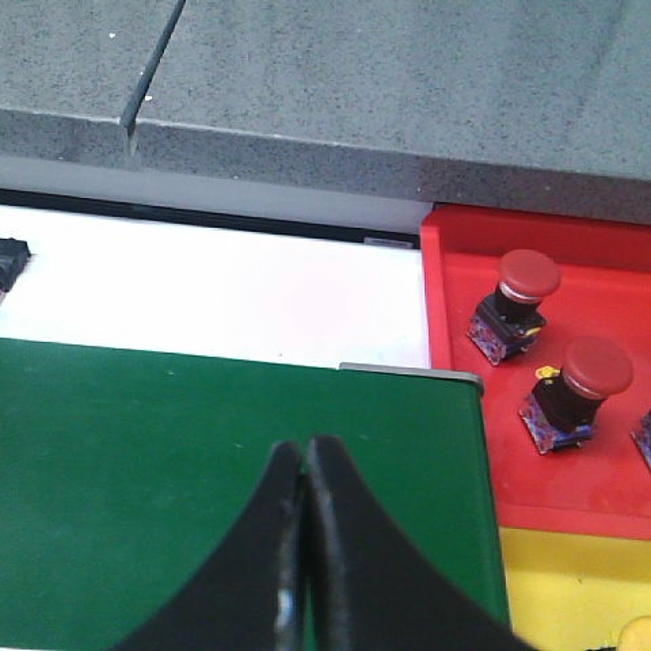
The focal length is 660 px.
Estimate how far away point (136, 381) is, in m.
0.345
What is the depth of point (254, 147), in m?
0.460
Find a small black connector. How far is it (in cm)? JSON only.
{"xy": [10, 257], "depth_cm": 47.3}
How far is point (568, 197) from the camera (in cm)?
46.8
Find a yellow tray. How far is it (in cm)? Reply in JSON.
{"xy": [577, 586], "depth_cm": 35.9}
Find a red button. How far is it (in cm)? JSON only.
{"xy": [597, 366], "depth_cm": 36.2}
